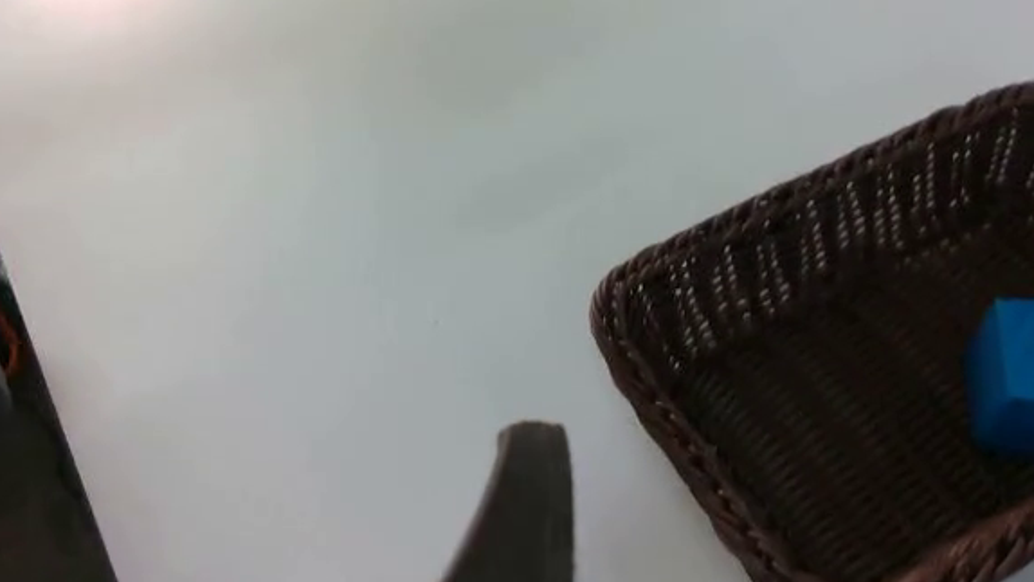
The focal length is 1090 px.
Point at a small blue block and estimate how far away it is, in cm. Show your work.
Location: (1015, 350)
Endpoints: (1013, 300), (1013, 453)
Size in pixels = 453 - 300 = 153 px
Actual size ≈ 6.8 cm
Depth = focal length · actual size / size in pixels = 1090 · 6.8 / 153 = 48.4 cm
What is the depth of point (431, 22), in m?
0.750
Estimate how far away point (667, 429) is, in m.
0.466
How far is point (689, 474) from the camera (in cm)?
46.0
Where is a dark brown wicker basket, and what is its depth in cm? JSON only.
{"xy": [782, 341], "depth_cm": 55.2}
